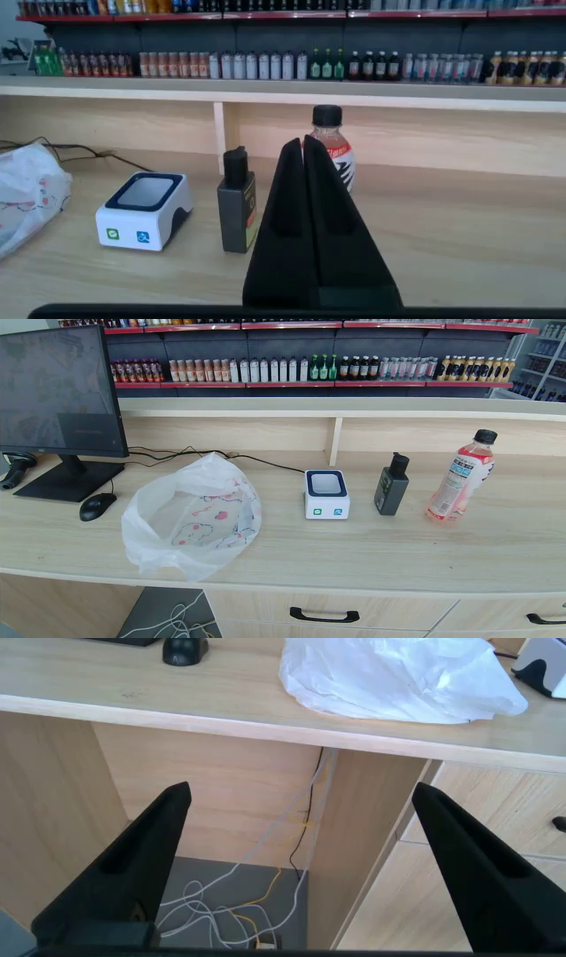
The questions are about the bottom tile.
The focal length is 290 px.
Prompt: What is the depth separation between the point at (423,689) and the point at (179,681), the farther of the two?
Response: about 10.2 cm

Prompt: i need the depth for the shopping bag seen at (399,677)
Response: about 25.9 cm

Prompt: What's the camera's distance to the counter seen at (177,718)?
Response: about 27.2 cm

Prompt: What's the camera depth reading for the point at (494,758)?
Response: about 27.4 cm

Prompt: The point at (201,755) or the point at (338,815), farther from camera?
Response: the point at (201,755)

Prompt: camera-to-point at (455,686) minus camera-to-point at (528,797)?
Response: about -7.6 cm

